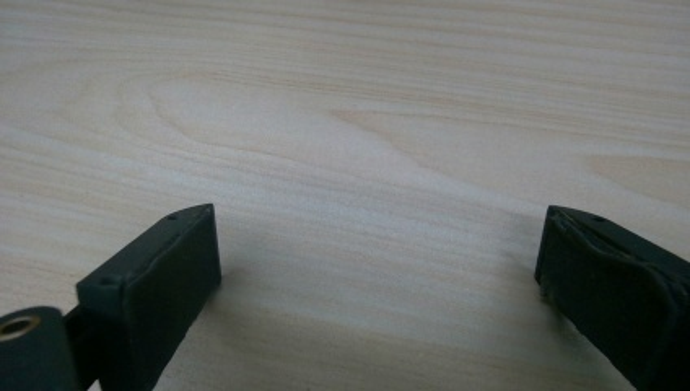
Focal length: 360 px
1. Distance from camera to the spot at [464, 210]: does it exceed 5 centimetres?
Yes.
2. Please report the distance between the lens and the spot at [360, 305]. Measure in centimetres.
9.4 centimetres.
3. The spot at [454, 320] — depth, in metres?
0.092 metres.
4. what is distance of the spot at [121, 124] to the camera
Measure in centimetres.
12.4 centimetres.
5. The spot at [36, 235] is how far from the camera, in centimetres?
10.5 centimetres.
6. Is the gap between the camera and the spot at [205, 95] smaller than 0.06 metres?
No.
